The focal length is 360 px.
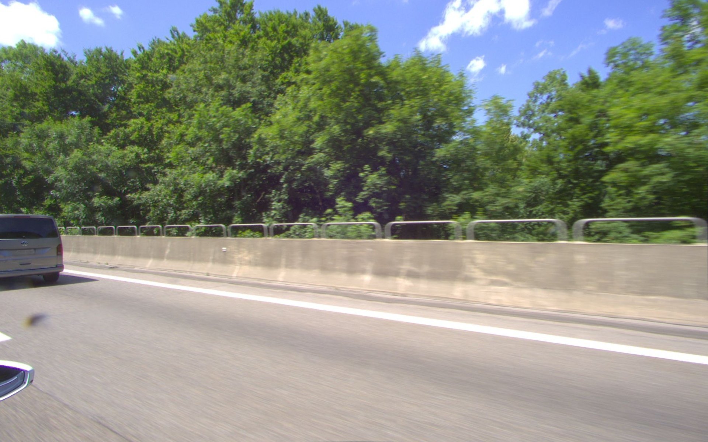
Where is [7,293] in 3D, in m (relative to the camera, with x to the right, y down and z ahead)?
(-8.47, 1.54, 8.84)

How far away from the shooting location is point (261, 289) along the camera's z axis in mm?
8975

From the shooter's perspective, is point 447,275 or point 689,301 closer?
point 689,301

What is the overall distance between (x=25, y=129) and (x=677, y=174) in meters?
43.9

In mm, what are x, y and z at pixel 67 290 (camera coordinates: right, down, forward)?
(-7210, 1517, 9087)

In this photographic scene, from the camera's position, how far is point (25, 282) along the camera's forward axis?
10.6 meters

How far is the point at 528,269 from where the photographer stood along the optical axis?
22.0ft

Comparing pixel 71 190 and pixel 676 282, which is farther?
pixel 71 190

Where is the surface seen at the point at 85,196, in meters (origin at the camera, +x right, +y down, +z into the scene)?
(-21.25, -2.38, 28.58)

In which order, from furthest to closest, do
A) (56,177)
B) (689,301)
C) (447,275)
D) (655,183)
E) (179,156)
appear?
(56,177)
(179,156)
(655,183)
(447,275)
(689,301)

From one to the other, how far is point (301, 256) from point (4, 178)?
142ft

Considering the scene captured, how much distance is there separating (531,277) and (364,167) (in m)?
8.46

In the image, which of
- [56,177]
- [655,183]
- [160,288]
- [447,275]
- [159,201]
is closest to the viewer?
[447,275]

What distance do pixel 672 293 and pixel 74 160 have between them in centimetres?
3367

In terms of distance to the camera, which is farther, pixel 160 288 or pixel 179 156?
pixel 179 156

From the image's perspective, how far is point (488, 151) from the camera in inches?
506

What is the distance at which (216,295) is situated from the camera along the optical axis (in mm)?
8313

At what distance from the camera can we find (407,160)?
1324 cm

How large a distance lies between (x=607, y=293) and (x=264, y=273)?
316 inches

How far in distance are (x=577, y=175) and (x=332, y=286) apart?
47.7 ft

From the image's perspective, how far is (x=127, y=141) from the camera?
103ft

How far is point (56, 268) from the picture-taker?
1006cm

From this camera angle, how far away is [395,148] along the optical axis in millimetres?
13700
